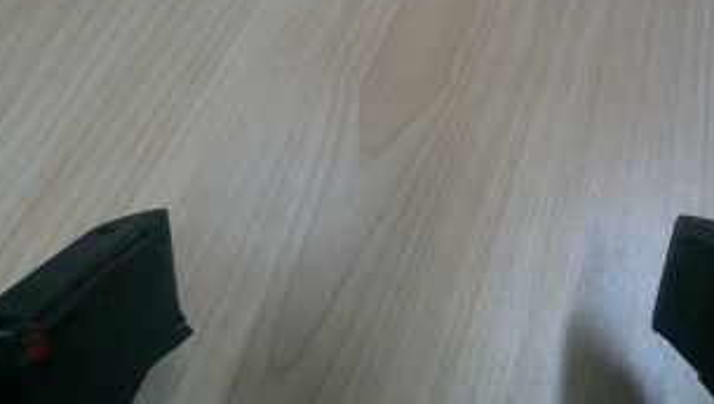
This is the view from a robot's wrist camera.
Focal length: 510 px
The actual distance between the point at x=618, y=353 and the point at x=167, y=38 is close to 6.1 in.
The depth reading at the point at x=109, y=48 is 6.5 in.
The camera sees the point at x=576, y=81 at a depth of 5.6 in.
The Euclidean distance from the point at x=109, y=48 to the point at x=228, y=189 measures 2.8 in.
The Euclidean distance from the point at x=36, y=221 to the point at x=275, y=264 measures 2.6 in.
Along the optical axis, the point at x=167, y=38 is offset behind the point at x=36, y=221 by 1.2 in.
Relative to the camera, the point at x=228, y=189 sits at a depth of 5.3 in.
